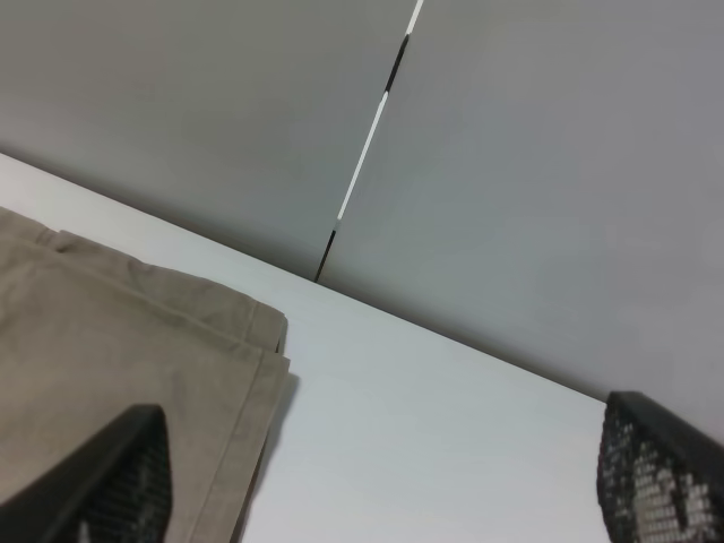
Depth-wise, the point at (x=603, y=344) or the point at (x=345, y=106): which comes first?
1) the point at (x=345, y=106)
2) the point at (x=603, y=344)
1)
Compute the depth of the point at (x=95, y=154) in camera coordinates.
1) 534 mm
2) 990 mm
3) 288 mm
1)
i need the depth for the point at (x=619, y=53)
1) 363 mm
2) 716 mm
3) 1413 mm
1)
